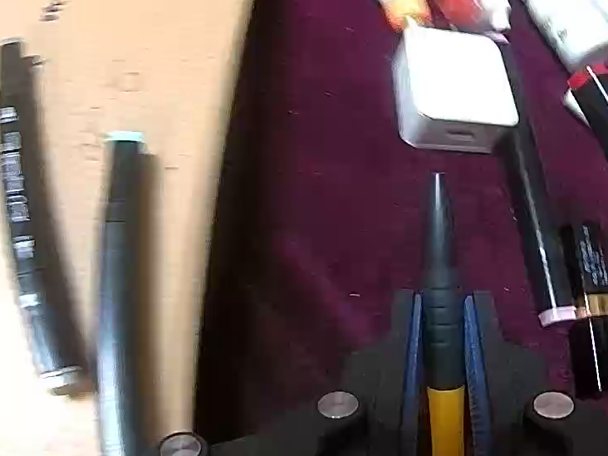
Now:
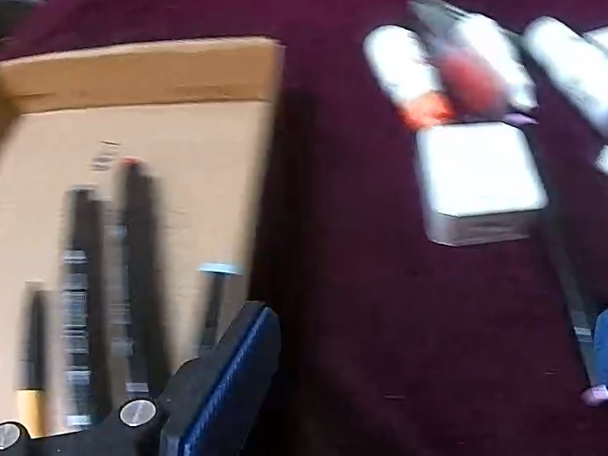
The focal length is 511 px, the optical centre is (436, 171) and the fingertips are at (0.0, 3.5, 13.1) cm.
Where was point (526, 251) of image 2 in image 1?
[491, 165]
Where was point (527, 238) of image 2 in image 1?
[491, 154]
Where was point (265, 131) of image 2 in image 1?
[242, 3]
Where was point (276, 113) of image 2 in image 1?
out of view
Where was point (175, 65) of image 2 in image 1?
out of view
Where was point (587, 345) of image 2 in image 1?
[547, 267]
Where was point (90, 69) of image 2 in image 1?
out of view
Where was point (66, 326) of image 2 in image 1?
[2, 186]
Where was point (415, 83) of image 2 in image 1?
out of view
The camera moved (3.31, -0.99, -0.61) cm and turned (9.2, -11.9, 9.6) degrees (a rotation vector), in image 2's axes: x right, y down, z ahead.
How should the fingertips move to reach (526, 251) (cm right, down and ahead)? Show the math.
Same point in image 1: (491, 165)
Lens distortion: small
Without the rotation = (491, 165) rotated by (-9.2, 11.9, -9.6) degrees = (608, 230)
Shift in x = 608 − 526 = 82 px
Pixels from centre = 608 − 436 = 172 px
Depth = (focal length × move right − pixels from centre × move ahead) / shift = (511 × 3.31 − 172 × (-0.61)) / 82 = (1691.41 − (-104.92)) / 82 = 1796.33 / 82 = 21.9 cm
Right of the camera = (x − centre x) × depth / focal length = (526 − 436) × 21.9 / 511 = 3.9 cm
Down from the camera = (y − centre y) × depth / focal length = (251 − 171) × 21.9 / 511 = 3.4 cm
Offset = (right, down, depth) − fingertips = (3.9, 3.4, 21.9) − (0.0, 3.5, 13.1) = (3.9, -0.1, 8.8) cm
Between the fingers? no
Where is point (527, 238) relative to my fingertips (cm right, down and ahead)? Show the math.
Same point in image 1: (491, 154)
Lens distortion: small
Without the rotation = (491, 154) rotated by (-9.2, 11.9, -9.6) degrees = (606, 219)
Shift in x = 606 − 527 = 79 px
Pixels from centre = 606 − 436 = 170 px
Depth = (focal length × move right − pixels from centre × move ahead) / shift = (511 × 3.31 − 170 × (-0.61)) / 79 = (1691.41 − (-103.7)) / 79 = 1795.11 / 79 = 22.7 cm
Right of the camera = (x − centre x) × depth / focal length = (527 − 436) × 22.7 / 511 = 4.0 cm
Down from the camera = (y − centre y) × depth / focal length = (238 − 171) × 22.7 / 511 = 3.0 cm
Offset = (right, down, depth) − fingertips = (4.0, 3.0, 22.7) − (0.0, 3.5, 13.1) = (4.0, -0.5, 9.6) cm
Between the fingers? no
